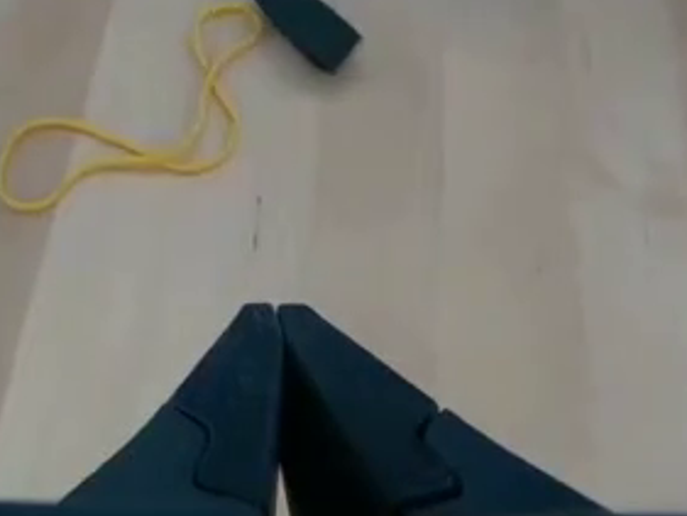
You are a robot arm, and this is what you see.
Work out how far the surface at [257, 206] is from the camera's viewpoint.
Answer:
29.0 cm
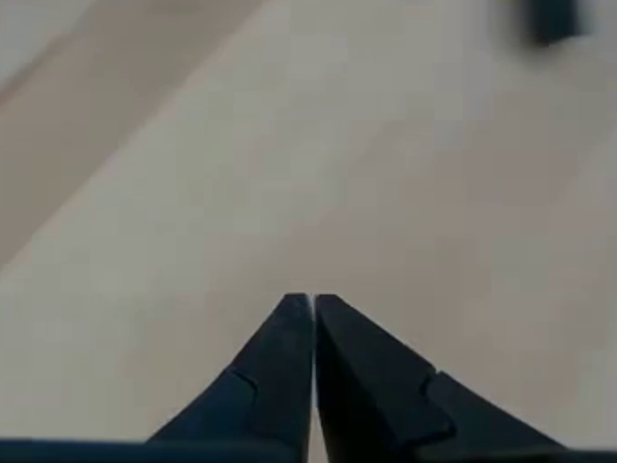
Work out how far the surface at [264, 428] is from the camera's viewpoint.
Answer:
6.0 cm
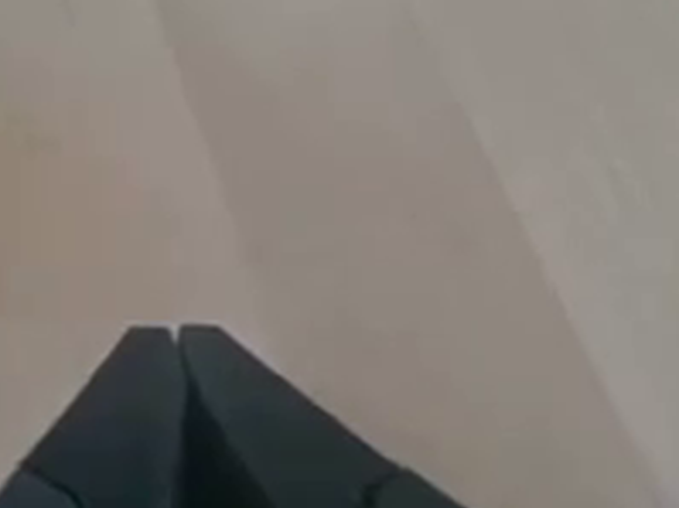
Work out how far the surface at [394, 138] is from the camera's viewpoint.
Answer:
21.4 cm
